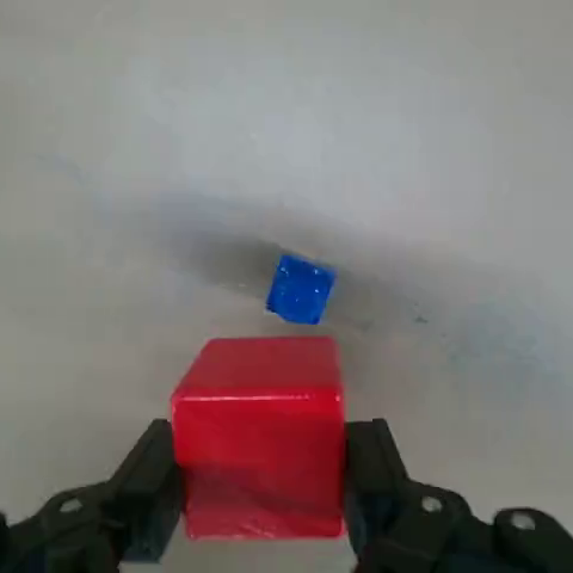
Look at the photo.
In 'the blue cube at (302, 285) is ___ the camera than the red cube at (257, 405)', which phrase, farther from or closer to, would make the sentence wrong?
closer to
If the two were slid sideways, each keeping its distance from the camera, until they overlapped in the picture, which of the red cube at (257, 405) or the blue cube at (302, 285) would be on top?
the red cube
